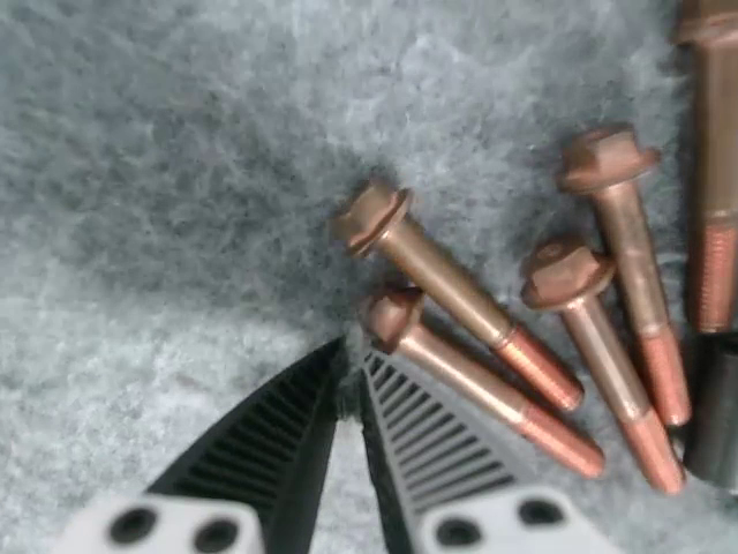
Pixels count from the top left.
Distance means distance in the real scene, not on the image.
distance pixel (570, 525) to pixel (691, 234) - 0.08 m
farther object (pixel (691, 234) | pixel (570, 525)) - Pixel (691, 234)
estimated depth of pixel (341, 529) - 0.14 m
